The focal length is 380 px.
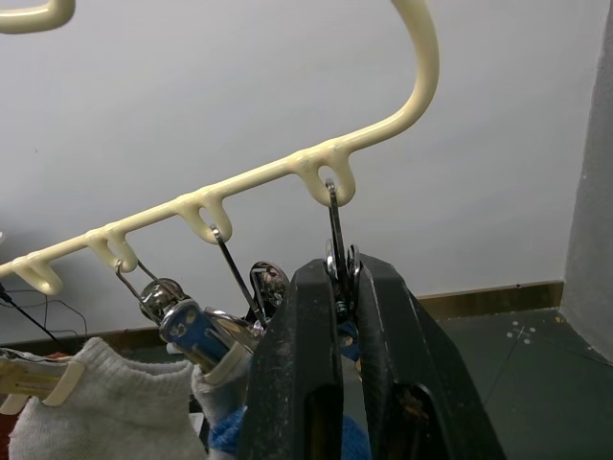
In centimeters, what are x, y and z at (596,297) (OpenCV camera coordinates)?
(66.7, 16.0, 86.1)

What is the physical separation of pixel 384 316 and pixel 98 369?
151mm

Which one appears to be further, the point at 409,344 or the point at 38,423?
the point at 38,423

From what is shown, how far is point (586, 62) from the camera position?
0.672m

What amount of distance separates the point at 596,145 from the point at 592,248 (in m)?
0.237

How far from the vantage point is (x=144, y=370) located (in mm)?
178

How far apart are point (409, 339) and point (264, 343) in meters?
0.026

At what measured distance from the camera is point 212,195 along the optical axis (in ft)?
0.450

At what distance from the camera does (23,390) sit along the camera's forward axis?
157 millimetres

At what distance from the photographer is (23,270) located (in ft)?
0.577

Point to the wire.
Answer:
(364,144)

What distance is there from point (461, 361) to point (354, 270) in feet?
0.113

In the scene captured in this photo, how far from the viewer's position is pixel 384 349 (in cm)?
6.5

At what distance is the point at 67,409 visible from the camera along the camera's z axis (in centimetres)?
16.3

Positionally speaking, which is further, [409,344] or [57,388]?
[57,388]

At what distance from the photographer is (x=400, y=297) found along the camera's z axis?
0.251 feet

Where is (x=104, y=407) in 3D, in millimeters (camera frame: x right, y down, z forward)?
(-93, 82, 169)
